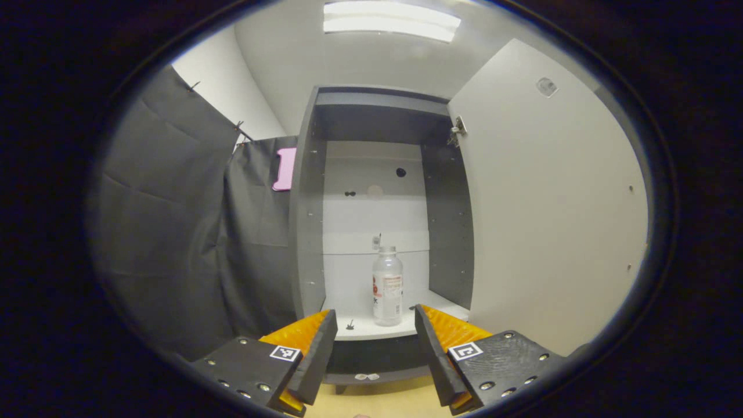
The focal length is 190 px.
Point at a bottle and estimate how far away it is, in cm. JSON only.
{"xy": [387, 285], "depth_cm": 9.1}
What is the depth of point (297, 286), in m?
0.078
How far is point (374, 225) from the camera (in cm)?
17.5
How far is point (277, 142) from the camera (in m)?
0.312
